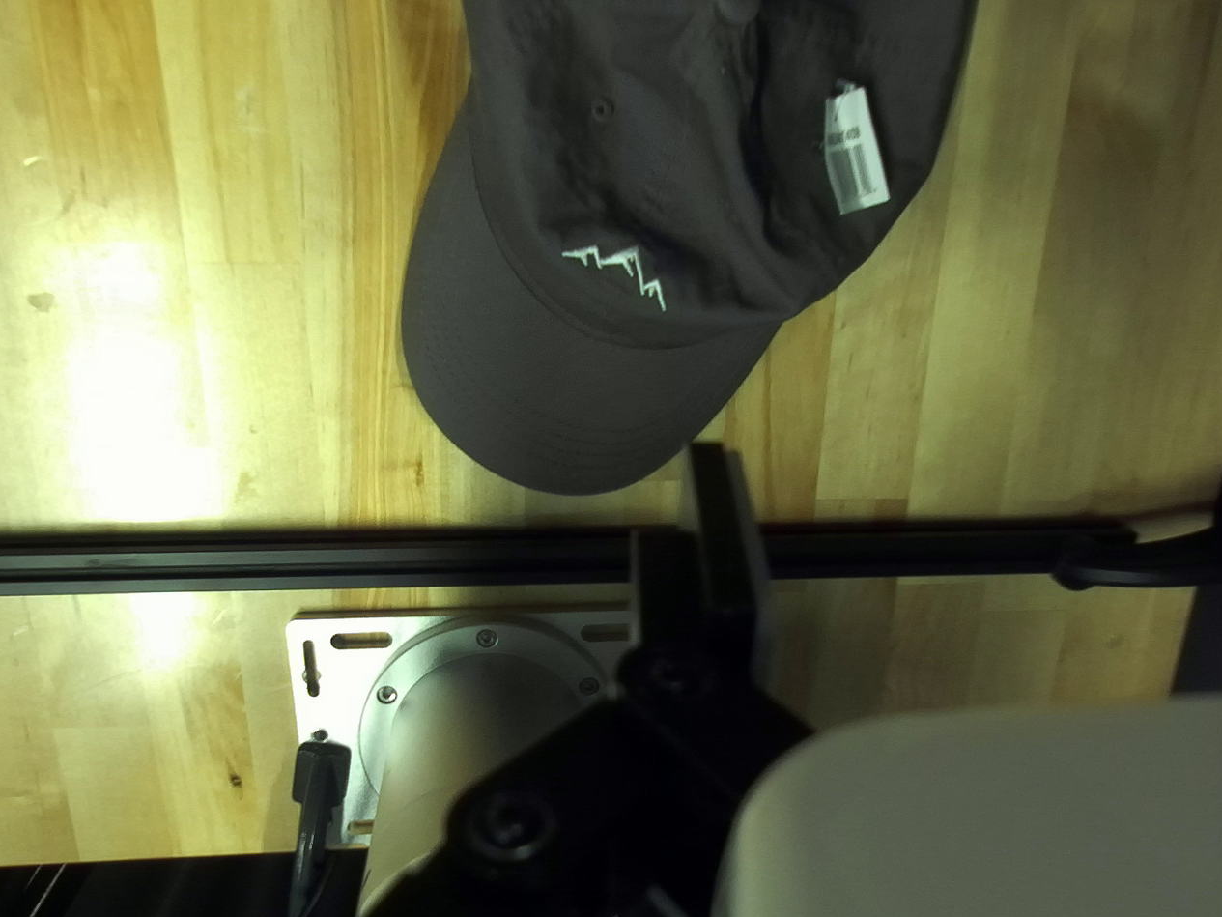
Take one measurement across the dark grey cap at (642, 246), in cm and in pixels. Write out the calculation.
Actual size ≈ 18.6 cm
Endpoints: (412, 246), (874, 246)
Size in pixels = 874 - 412 = 462 px
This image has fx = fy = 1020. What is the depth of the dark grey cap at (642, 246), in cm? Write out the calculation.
Distance from the camera = focal length * actual size / size in pixels = 1020 * 18.6 / 462 = 41.1 cm
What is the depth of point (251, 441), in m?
0.46
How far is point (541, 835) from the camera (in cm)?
9.0
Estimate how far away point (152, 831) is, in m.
0.53
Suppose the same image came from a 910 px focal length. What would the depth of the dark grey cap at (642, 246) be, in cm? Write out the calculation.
Distance from the camera = focal length * actual size / size in pixels = 910 * 18.6 / 462 = 36.6 cm
